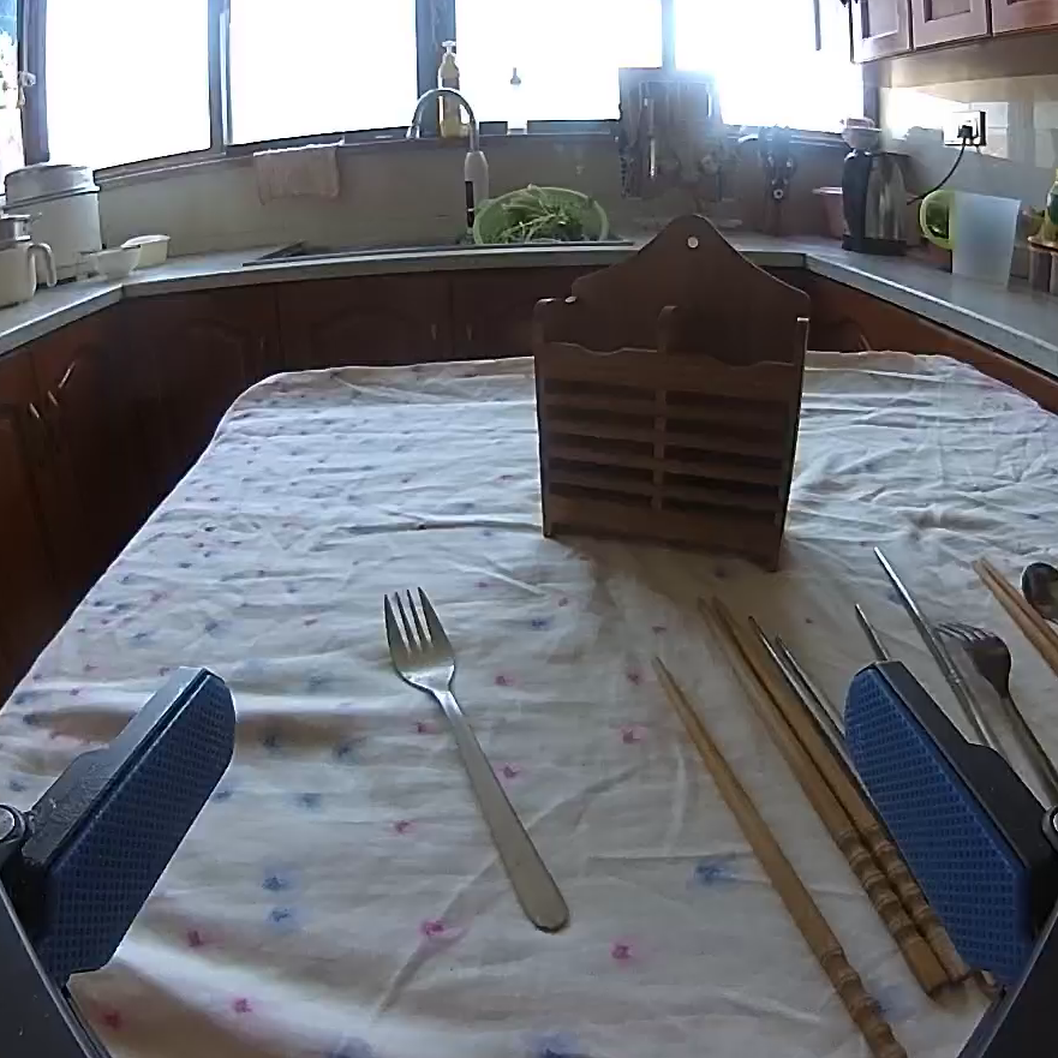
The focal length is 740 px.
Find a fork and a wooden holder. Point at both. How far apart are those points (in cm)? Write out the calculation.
Fork: pixel (420, 645), depth ≈ 33.7 cm
Wooden holder: pixel (674, 353), depth ≈ 37.8 cm
Offset in the image plane ≈ 18.9 cm
Depth offset = 37.8 - 33.7 = 4.1 cm
Total distance = √(offset in the image plane² + depth offset²) = √(18.9² + 4.1²) = 19.3 cm
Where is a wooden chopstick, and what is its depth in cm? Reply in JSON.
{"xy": [800, 906], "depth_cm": 19.6}
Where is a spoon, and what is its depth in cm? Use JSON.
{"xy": [1047, 591], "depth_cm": 33.2}
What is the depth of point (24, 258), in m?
1.251
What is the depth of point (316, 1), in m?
1.826
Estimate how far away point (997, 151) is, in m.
1.393
